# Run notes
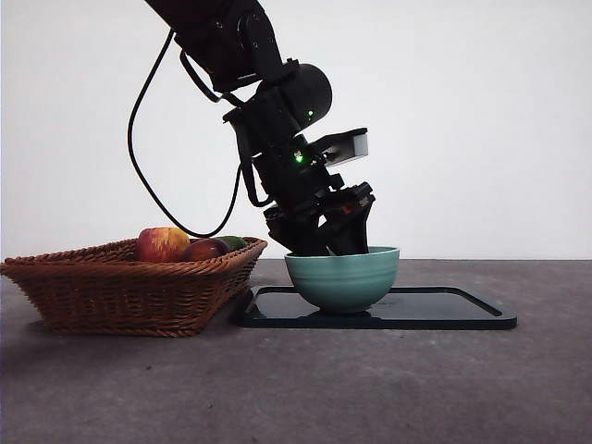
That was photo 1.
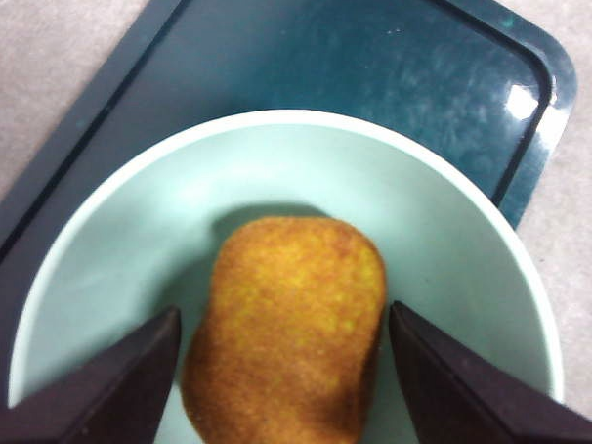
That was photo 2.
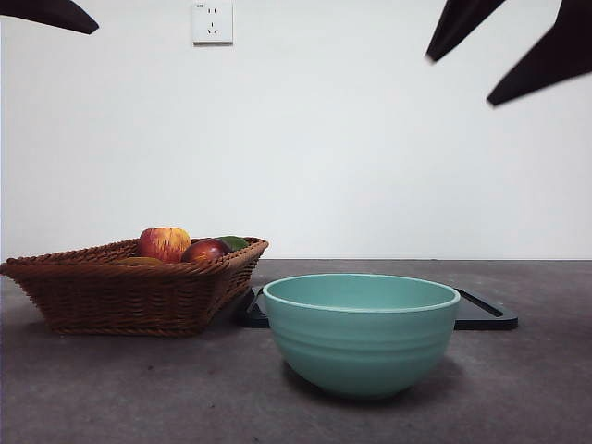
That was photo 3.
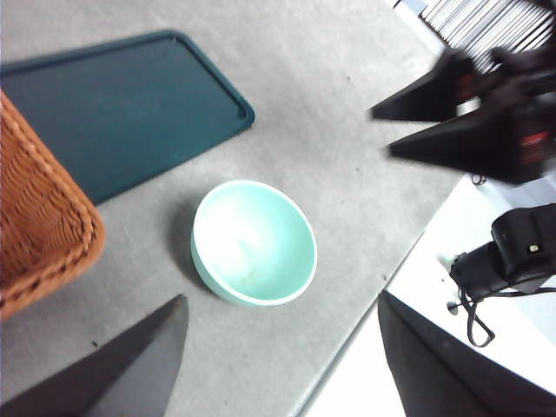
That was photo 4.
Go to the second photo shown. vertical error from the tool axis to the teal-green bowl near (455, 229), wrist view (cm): 2.4 up
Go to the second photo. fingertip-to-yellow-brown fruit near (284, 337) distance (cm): 1.1
